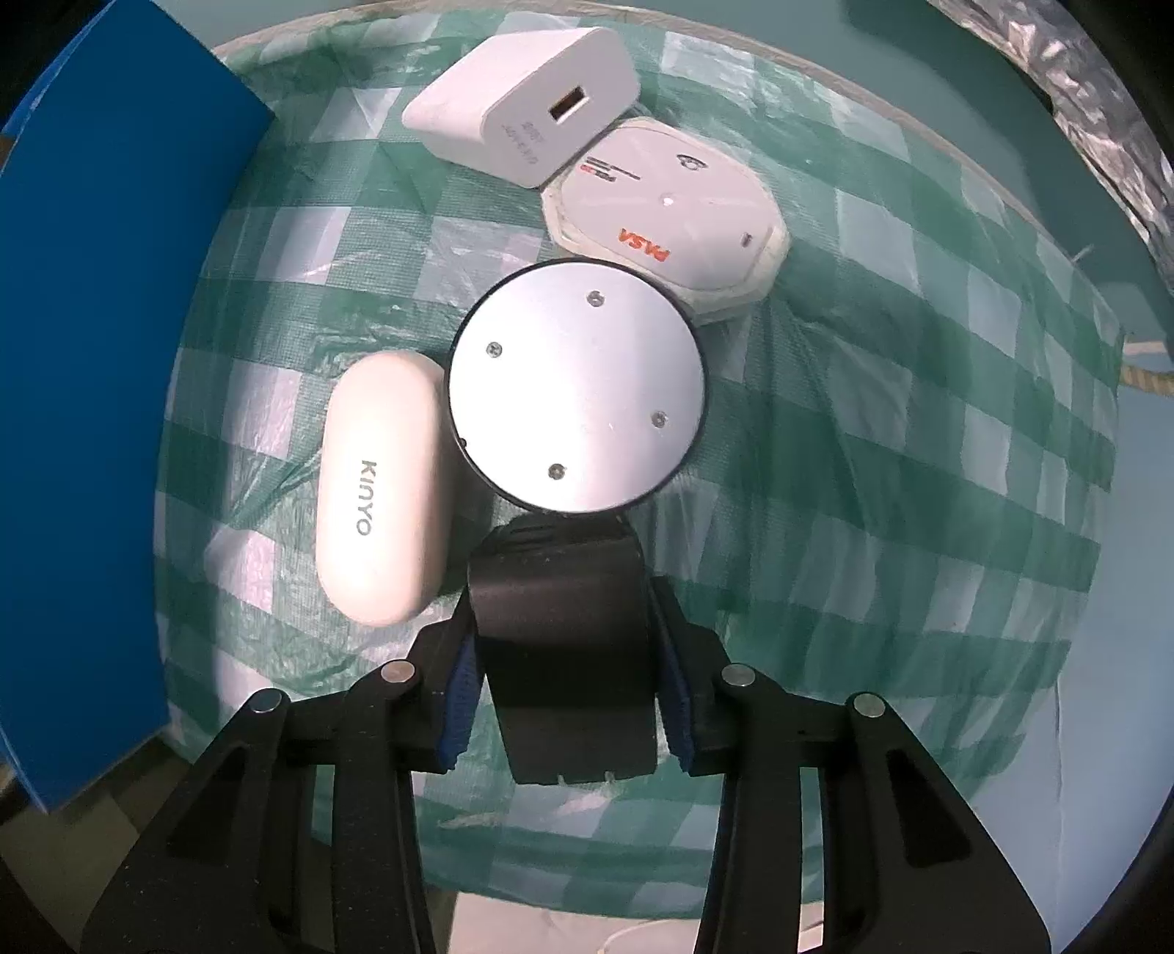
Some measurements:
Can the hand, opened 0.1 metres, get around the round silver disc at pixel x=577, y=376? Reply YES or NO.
YES
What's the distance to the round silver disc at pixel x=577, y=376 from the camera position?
~98 millimetres
